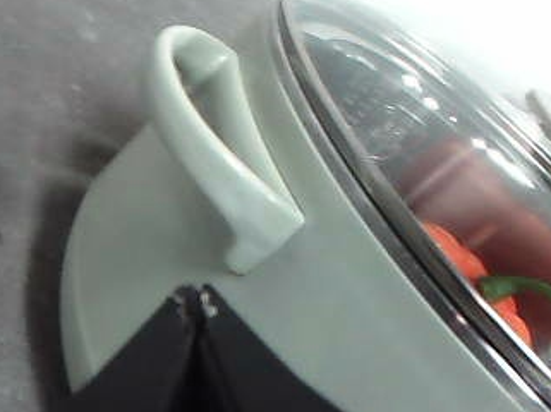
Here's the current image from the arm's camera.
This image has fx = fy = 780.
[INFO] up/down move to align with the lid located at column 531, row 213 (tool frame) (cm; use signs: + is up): -6.7
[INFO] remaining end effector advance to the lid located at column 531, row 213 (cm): 19.4
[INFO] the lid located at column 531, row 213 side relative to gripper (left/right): right
